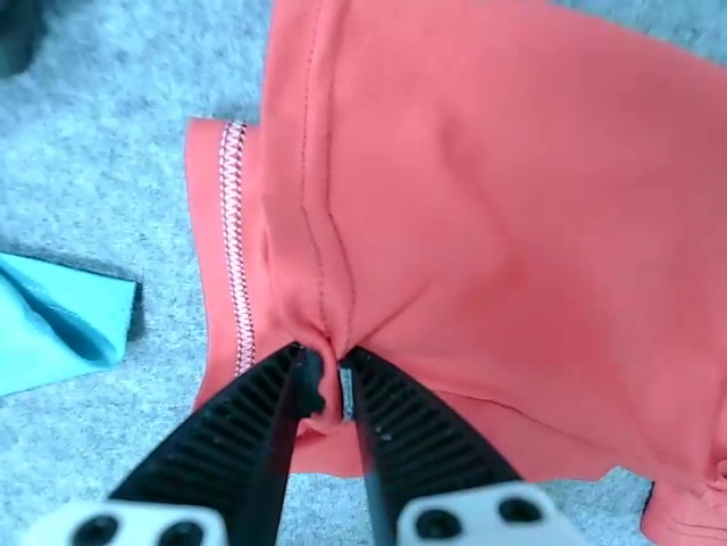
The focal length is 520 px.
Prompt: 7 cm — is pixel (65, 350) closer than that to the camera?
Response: No.

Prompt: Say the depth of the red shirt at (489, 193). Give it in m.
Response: 0.149

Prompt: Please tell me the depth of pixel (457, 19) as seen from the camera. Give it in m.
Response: 0.134

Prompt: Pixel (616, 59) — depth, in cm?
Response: 13.6

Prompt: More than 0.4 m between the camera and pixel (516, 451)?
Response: No.

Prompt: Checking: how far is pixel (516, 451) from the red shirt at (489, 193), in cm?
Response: 9.4

